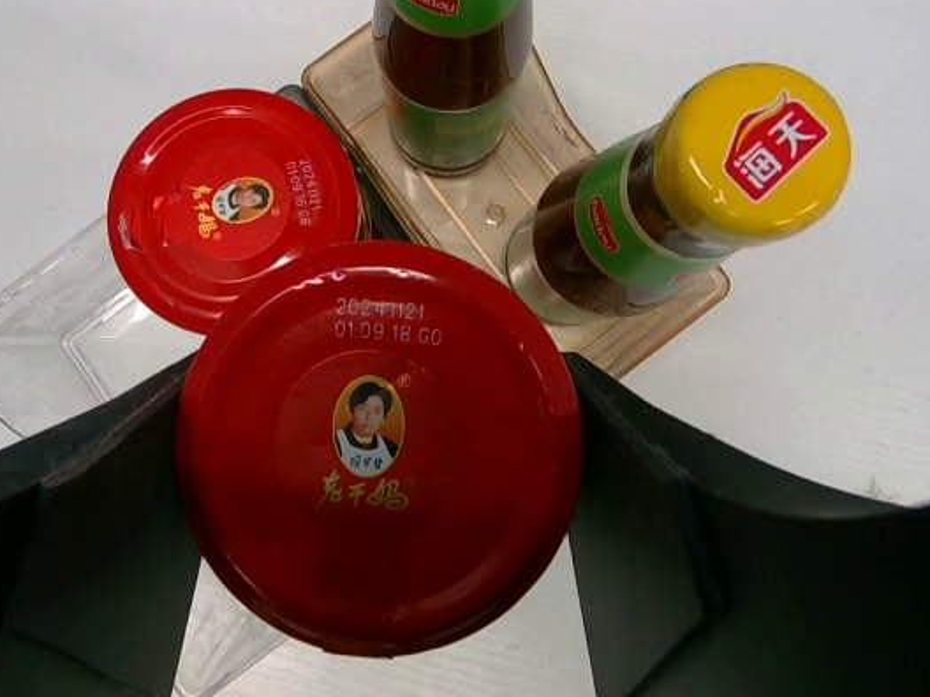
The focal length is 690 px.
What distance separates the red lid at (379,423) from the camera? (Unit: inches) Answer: About 4.3 in.
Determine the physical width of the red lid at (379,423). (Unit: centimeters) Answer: About 6.6 cm.
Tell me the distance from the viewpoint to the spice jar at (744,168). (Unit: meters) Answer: About 0.122 m.
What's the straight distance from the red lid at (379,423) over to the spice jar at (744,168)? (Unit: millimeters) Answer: About 78 mm.
